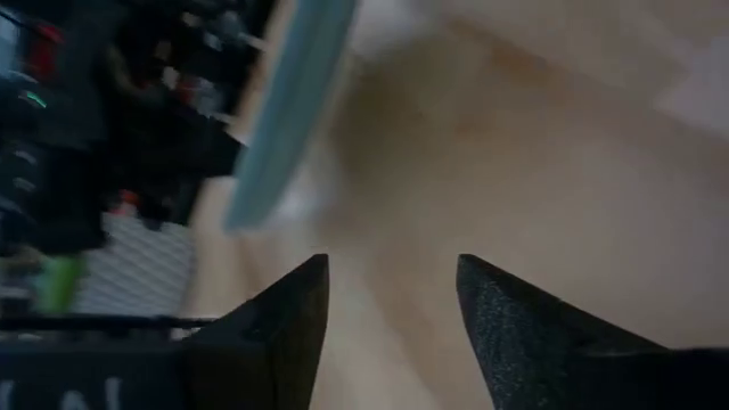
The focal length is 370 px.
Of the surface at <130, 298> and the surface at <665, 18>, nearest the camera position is the surface at <665, 18>.
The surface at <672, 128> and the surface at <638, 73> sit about 2.3 cm from each other.
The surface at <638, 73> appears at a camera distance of 12.0 cm.
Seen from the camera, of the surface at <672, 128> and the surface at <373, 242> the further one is the surface at <373, 242>.
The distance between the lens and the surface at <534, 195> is 13.9 cm.
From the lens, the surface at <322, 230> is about 24.6 cm away.
